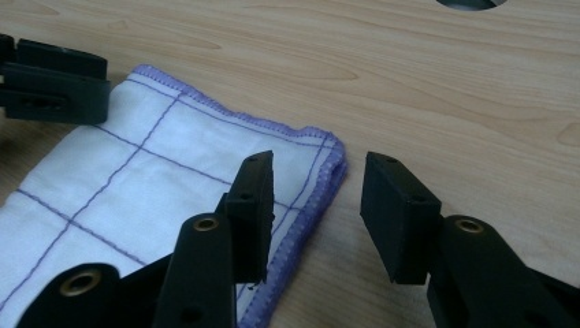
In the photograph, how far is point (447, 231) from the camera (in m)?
0.068

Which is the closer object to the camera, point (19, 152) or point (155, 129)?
point (155, 129)

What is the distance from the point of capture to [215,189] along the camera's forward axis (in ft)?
0.451

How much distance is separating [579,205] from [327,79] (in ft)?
0.421

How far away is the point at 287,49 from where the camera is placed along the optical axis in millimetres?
194

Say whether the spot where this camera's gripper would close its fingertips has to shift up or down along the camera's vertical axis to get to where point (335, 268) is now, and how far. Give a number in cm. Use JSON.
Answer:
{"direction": "down", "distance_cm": 3.6}

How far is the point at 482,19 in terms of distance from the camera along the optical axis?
7.21 inches

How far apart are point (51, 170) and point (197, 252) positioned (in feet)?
0.444

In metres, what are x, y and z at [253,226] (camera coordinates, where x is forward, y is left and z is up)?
(0.073, 0.009, -0.015)

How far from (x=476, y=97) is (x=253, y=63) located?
0.130 m

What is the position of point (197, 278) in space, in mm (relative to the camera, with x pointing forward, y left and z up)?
(53, 17, -21)

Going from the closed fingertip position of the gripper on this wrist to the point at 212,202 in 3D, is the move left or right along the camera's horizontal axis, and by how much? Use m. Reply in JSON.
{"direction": "left", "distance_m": 0.043}

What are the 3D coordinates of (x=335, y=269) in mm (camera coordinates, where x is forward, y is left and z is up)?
(120, -19, -43)

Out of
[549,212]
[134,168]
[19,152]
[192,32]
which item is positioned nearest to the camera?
[549,212]

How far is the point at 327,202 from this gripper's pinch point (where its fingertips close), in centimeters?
2.7

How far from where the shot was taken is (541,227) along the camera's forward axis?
0.117 m

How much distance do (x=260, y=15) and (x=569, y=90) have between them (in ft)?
0.625

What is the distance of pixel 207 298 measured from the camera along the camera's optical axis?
0.161ft

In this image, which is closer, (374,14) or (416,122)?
(416,122)

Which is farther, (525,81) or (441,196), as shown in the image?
(525,81)

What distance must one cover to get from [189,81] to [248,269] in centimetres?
15.2

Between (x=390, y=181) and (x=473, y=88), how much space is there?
11.3cm

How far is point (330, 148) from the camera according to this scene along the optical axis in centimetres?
14.2

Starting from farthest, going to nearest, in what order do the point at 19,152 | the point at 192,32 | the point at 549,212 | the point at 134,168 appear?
the point at 192,32 > the point at 19,152 > the point at 134,168 > the point at 549,212

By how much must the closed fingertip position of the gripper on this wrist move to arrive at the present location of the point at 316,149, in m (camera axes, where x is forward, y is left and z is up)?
(0.030, -0.004, 0.013)

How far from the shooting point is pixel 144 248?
12.7 cm

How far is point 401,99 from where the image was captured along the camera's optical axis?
6.31 inches
